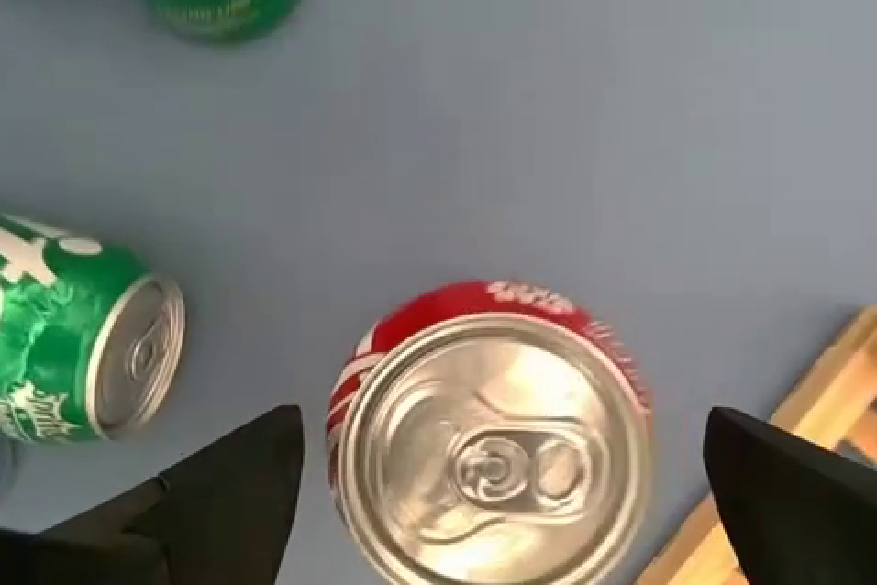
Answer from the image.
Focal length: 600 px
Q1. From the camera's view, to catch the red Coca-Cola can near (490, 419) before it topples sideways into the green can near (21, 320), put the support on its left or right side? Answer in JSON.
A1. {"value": "left"}

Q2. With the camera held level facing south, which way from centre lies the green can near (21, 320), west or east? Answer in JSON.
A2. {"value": "east"}

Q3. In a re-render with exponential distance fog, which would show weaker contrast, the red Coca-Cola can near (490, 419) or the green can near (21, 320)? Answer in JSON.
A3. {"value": "the green can"}

